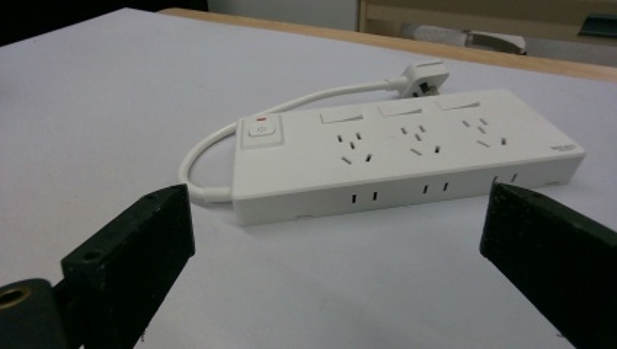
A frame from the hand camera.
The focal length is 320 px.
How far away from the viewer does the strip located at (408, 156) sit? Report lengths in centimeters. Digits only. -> 19.4
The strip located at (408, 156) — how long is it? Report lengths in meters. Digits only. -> 0.256
